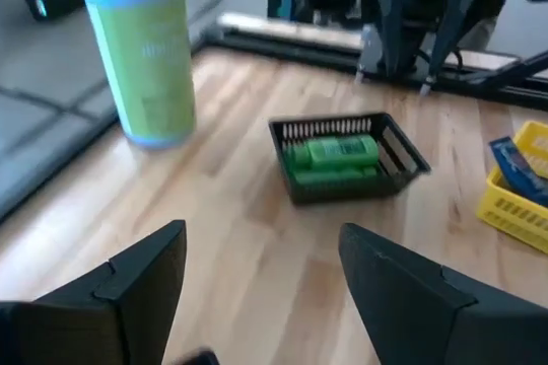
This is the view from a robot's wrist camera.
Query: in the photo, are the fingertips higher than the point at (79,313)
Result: Yes.
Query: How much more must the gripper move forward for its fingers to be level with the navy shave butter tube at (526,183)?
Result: That'd be 21.0 cm.
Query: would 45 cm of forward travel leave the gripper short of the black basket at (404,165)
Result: no
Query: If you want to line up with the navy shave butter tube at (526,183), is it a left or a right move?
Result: I'd say right.
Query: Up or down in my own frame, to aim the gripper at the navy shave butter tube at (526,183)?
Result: Move down.
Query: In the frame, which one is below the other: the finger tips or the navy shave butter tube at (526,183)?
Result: The finger tips appear below the navy shave butter tube at (526,183) in the frame.
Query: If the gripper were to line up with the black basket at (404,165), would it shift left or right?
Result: Easy: right.
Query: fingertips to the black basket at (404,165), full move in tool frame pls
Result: Go 18.7 cm right, 5.2 cm down and 26.8 cm forward.
